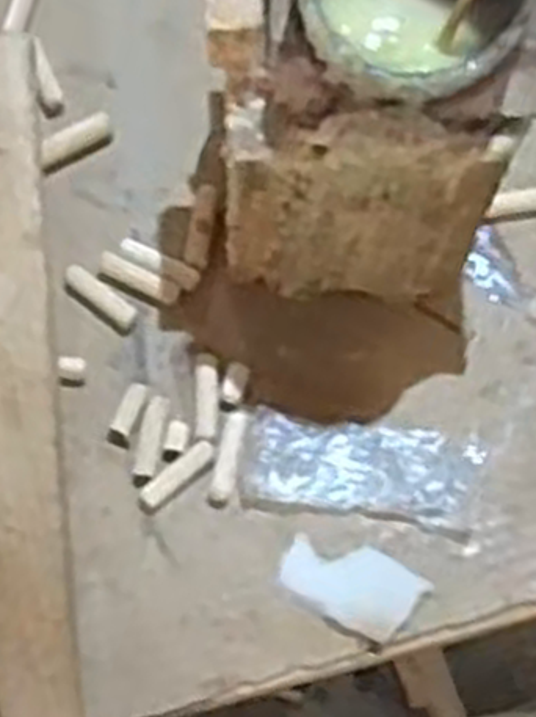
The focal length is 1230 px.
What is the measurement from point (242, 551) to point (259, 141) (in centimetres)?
18.0

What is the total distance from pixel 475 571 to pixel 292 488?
9.0 cm

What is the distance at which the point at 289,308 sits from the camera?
0.588 metres

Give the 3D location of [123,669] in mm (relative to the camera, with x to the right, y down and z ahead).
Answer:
(-64, 137, 530)

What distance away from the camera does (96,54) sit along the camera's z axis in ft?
2.078

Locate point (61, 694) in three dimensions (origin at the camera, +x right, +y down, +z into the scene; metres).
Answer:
(-0.086, 0.139, 0.496)

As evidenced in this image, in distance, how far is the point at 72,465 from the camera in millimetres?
561

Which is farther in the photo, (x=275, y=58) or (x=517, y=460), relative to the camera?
(x=517, y=460)

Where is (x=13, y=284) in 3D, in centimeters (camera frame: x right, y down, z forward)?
(-11.3, -3.2, 54.8)

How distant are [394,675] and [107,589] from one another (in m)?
0.818

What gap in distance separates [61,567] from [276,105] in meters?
0.205

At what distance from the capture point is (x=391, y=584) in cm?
54.2

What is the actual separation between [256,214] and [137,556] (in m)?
0.160

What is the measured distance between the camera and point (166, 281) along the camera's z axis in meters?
0.586

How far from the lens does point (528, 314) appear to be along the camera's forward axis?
595 millimetres

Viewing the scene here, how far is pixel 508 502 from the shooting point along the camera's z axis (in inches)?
22.13

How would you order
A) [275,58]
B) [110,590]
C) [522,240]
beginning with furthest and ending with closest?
[522,240]
[110,590]
[275,58]

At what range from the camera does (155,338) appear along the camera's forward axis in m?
0.583

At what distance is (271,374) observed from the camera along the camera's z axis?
0.573 meters

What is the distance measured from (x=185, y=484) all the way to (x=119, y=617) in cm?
6.7

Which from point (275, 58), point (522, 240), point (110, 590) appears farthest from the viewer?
point (522, 240)

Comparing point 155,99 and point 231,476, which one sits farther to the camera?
point 155,99

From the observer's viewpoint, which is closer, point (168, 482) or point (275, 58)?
point (275, 58)
